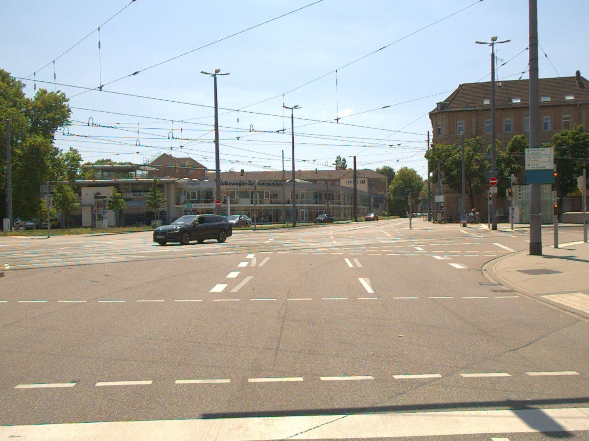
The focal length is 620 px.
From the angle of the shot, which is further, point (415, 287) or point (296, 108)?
point (296, 108)

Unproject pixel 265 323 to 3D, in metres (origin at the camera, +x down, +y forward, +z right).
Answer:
(1.44, 9.00, -0.43)

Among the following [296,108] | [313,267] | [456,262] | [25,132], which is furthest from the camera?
[296,108]

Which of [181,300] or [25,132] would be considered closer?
[181,300]

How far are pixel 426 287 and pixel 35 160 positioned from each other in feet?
220

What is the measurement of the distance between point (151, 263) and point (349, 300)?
9.86 meters

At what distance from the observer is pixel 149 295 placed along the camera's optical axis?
12.5 m

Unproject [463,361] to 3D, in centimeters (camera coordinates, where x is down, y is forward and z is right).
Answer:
(143, 658, 180)

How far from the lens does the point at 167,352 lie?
694 cm

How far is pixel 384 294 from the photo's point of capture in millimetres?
12413

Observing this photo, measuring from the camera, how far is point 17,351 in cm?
711

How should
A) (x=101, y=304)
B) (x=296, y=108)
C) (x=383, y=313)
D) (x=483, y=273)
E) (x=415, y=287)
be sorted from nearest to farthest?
(x=383, y=313)
(x=101, y=304)
(x=415, y=287)
(x=483, y=273)
(x=296, y=108)

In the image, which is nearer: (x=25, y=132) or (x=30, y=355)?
(x=30, y=355)

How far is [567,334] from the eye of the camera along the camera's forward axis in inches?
324

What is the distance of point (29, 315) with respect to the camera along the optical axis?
383 inches

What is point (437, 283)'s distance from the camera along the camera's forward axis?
14.4 meters

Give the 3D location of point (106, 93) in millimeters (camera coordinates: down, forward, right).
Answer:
(-4144, 21124, -6391)

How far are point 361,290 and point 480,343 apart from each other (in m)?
5.56

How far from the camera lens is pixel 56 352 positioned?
7033 millimetres

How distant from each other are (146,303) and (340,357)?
5382 mm

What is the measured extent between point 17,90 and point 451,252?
70.0 m

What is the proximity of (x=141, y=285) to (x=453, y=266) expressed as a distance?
31.5ft

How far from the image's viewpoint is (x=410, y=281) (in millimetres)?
15021
